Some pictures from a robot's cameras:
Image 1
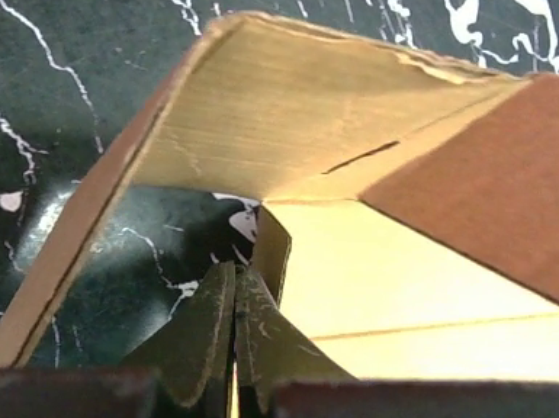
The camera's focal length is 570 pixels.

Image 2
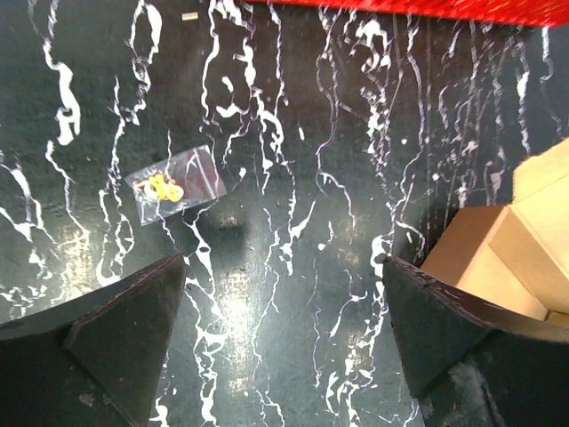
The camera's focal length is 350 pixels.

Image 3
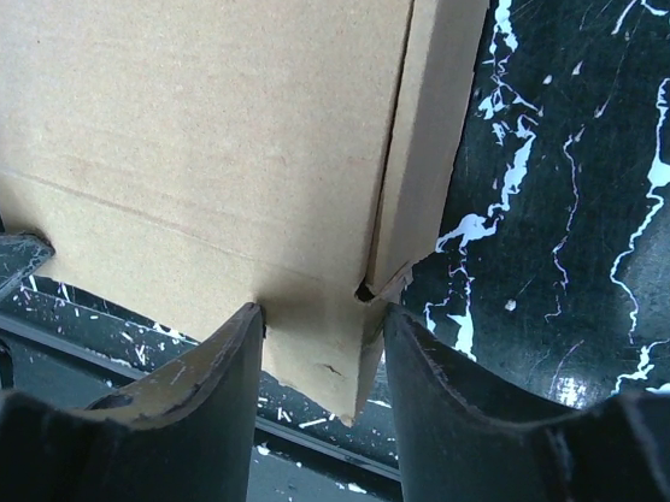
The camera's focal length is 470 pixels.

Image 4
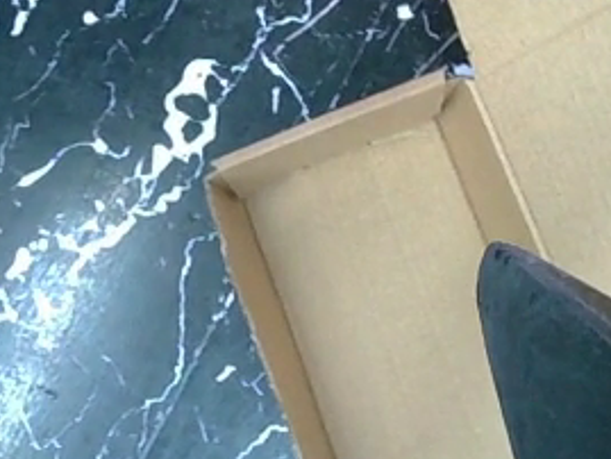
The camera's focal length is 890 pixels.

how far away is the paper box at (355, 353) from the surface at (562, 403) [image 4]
244 mm
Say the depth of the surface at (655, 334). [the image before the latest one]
145 mm
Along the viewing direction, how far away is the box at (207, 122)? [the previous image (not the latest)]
140 mm
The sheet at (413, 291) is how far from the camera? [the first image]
212 mm
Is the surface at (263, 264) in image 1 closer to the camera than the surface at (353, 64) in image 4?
yep
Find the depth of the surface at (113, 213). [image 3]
169 mm
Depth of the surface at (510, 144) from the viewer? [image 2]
365 mm
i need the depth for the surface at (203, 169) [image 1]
154 mm
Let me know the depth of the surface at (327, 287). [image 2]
297 mm
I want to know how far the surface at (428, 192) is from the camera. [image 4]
363 mm
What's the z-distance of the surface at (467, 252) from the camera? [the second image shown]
292 mm
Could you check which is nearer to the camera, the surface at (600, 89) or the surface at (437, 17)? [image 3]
the surface at (437, 17)
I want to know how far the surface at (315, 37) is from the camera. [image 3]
119 mm
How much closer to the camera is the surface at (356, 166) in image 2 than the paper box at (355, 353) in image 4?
56 mm
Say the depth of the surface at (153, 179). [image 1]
161 mm
